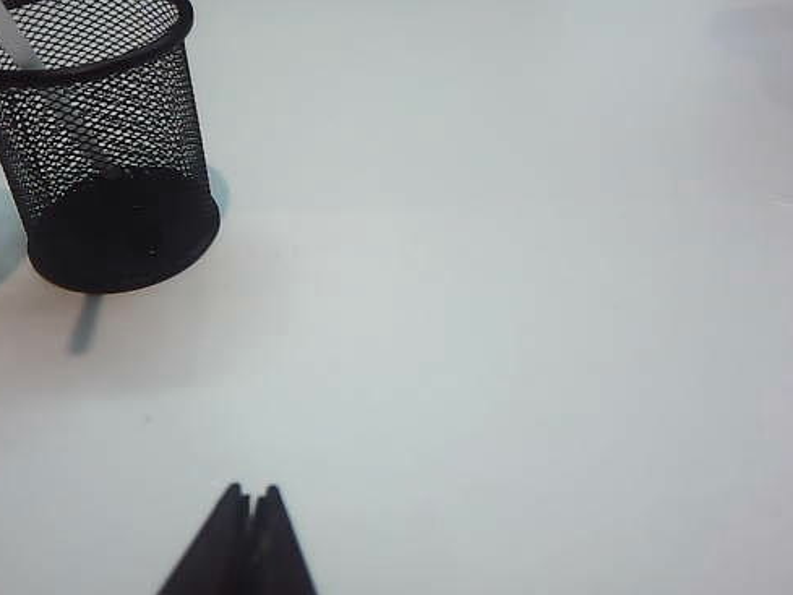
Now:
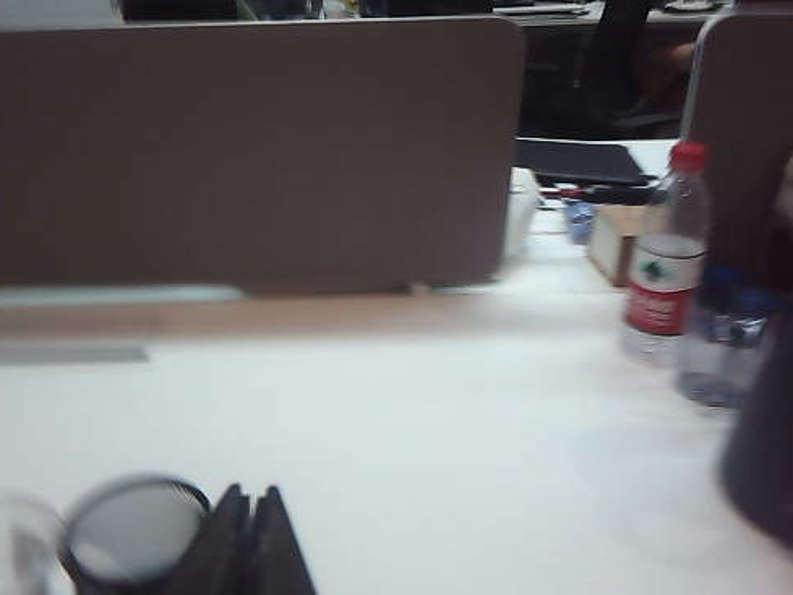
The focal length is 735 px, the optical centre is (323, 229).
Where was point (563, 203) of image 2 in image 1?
out of view
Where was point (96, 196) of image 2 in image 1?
out of view
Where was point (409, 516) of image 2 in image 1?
[483, 97]
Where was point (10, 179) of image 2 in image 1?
out of view
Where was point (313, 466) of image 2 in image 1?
[347, 55]
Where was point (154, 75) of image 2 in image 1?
out of view
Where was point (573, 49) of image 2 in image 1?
out of view
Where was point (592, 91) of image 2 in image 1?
out of view
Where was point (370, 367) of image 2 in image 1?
out of view
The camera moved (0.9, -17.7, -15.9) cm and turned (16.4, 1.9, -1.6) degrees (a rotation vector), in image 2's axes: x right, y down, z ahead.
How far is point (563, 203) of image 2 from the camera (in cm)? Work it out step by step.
Match in image 1: out of view, so can't triangulate
Depth ≈ 118.5 cm
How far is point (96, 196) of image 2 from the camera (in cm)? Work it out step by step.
Match in image 1: out of view, so can't triangulate
Depth ≈ 86.9 cm
